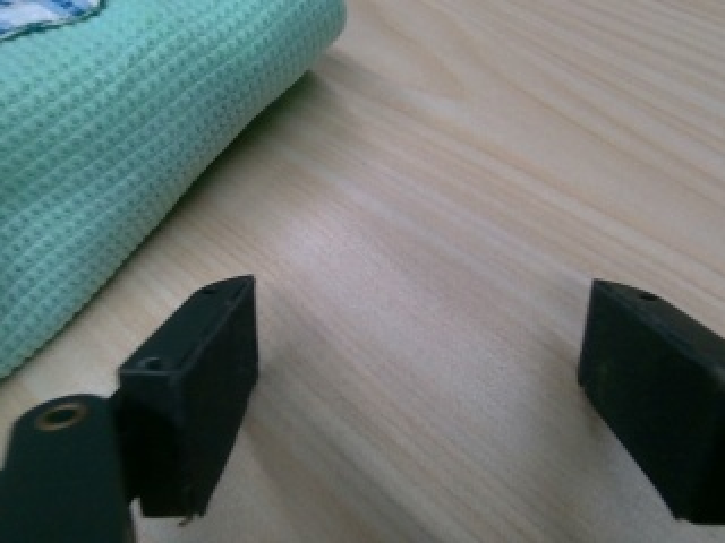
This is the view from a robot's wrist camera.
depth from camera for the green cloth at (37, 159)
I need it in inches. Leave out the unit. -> 3.8
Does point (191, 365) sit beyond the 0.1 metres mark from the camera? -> No.
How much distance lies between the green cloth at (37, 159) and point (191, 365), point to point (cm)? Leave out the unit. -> 6.5
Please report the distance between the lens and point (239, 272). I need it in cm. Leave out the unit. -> 11.9
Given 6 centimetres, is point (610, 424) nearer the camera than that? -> No.
